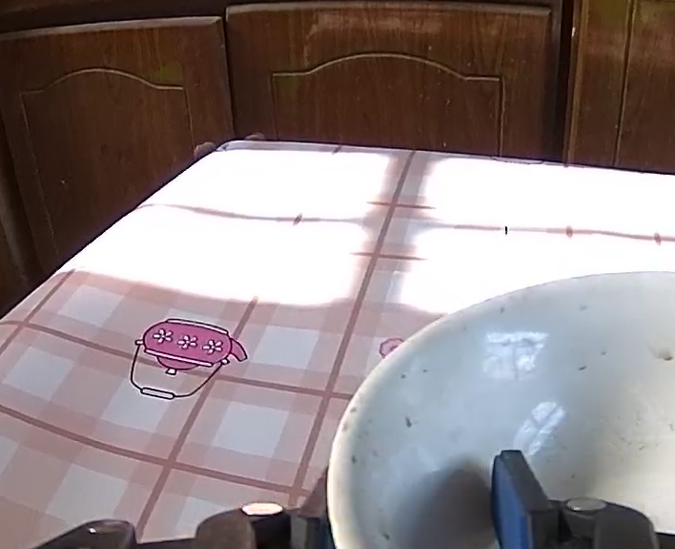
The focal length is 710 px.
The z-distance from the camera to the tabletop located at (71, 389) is 39 cm.
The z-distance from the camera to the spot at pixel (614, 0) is 65 cm.
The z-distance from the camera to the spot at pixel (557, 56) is 71 cm.
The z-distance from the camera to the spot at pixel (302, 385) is 39 cm.
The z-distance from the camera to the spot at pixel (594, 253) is 47 cm.
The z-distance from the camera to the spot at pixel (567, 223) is 50 cm.
